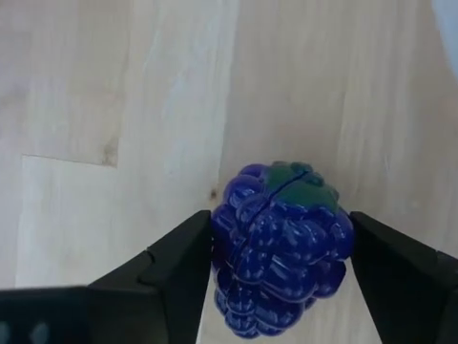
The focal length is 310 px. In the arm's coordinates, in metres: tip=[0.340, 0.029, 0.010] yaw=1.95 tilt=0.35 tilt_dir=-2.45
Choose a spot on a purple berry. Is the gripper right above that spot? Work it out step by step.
Purple berry: at (278, 250)
Going straight down, the gripper lands at: (285, 228)
Offset right in the picture ≈ -0.002 m
Offset up in the picture ≈ -0.001 m
Picture right, in the arm's axes = (cos(yaw), sin(yaw)) = (cos(1.95), sin(1.95)) = (-0.370, 0.929)
Picture up, in the arm's axes = (-sin(yaw), cos(yaw)) = (-0.929, -0.370)
Move = offset right × picture right + offset up × picture up = -0.002 × (-0.370, 0.929) + (-0.001) × (-0.929, -0.370) = (0.002, -0.001) m
New position = tip + move = (0.340, 0.029) + (0.002, -0.001) = (0.342, 0.028) m
Distance to move = √(0.002² + (-0.001)²) = 0.002 m
Lined up (within 0.02 m)? 0.002 < 0.02, so yes
